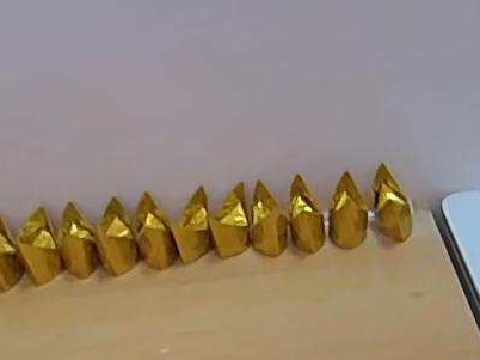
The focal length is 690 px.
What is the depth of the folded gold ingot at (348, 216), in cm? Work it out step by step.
Edge pixels: (346, 171), (346, 250)
Real size: about 6.7 cm
Size in the image = 250 - 171 = 79 px
Depth = focal length * real size / size in the image = 690 * 6.7 / 79 = 58.5 cm
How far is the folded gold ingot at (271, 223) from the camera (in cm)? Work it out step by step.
Edge pixels: (261, 180), (261, 254)
Real size: about 6.4 cm
Size in the image = 254 - 180 = 74 px
Depth = focal length * real size / size in the image = 690 * 6.4 / 74 = 59.7 cm
